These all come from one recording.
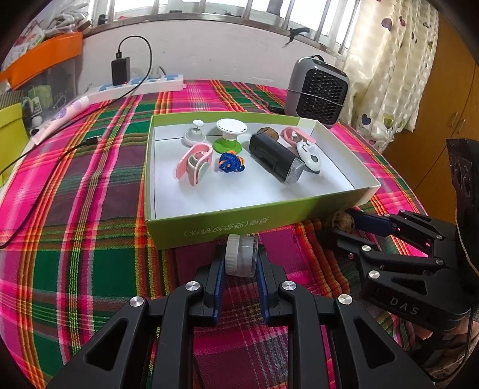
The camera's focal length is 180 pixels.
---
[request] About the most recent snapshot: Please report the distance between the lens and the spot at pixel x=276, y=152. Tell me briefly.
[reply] It's about 179 millimeters away.
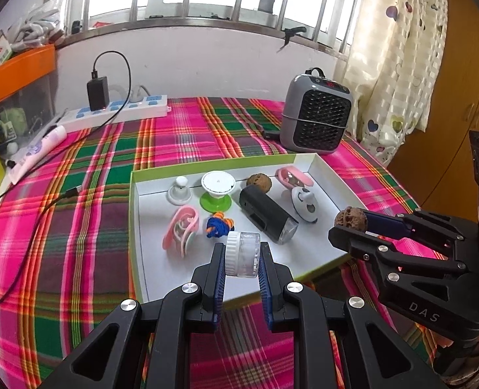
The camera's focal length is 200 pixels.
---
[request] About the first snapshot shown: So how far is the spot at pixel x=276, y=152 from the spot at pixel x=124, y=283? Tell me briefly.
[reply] Approximately 175 millimeters.
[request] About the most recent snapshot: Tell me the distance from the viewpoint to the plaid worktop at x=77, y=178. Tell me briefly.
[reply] That's 211 millimeters.
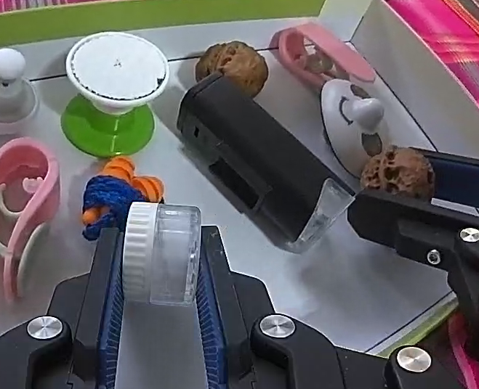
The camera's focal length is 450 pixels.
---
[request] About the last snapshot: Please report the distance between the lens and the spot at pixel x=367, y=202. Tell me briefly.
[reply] That's 150 millimeters.
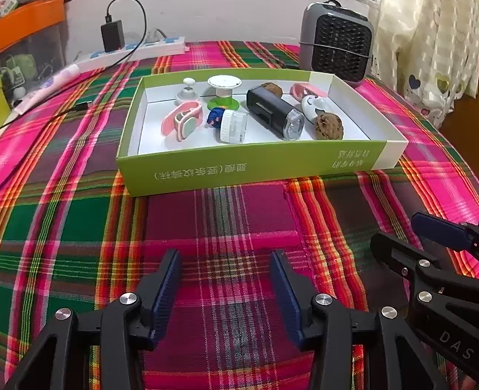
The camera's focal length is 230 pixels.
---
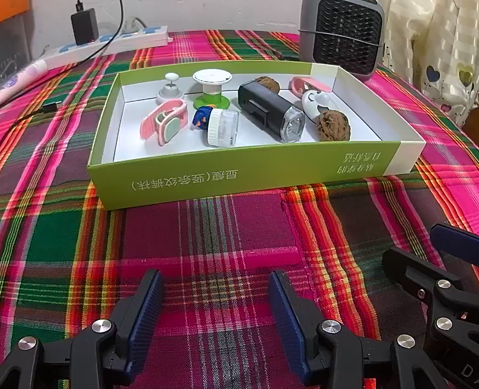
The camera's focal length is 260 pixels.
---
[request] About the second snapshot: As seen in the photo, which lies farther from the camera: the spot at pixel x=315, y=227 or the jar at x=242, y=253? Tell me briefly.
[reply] The spot at pixel x=315, y=227.
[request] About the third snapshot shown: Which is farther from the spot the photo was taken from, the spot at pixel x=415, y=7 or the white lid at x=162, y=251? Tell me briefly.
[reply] The spot at pixel x=415, y=7 is further away.
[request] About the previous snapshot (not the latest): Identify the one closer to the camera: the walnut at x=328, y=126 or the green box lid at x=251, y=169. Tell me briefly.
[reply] The green box lid, I think.
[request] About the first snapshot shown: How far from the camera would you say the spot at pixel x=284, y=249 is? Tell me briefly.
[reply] Roughly 140 millimeters from the viewpoint.
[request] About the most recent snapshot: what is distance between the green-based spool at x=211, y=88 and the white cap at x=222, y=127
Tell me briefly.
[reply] They're about 58 millimeters apart.
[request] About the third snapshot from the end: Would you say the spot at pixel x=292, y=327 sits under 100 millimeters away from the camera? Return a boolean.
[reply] true
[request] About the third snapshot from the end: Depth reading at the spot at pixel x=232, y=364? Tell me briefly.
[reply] 79 millimeters or so.
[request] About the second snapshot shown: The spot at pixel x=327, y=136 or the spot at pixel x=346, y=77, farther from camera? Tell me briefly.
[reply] That's the spot at pixel x=346, y=77.
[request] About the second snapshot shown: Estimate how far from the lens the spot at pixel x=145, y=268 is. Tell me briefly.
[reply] 152 millimeters, roughly.
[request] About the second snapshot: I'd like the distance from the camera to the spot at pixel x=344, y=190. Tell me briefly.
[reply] That's 230 millimeters.
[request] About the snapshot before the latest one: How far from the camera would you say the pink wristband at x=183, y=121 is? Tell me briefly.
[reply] 181 millimeters, roughly.
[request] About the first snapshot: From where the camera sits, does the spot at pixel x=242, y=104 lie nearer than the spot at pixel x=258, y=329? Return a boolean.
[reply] false
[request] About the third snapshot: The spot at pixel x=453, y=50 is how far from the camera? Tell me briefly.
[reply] Around 289 millimeters.
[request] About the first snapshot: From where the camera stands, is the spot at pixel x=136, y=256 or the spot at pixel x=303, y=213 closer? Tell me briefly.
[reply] The spot at pixel x=136, y=256, I think.
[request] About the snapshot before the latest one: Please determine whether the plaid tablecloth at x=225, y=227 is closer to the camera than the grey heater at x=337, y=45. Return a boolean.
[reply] true
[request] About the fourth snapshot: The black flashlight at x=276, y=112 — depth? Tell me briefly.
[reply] 190 millimeters from the camera.
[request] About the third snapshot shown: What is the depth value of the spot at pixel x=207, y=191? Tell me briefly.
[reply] I'd estimate 158 millimeters.
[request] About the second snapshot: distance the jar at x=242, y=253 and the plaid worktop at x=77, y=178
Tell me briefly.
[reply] Close to 254 millimeters.
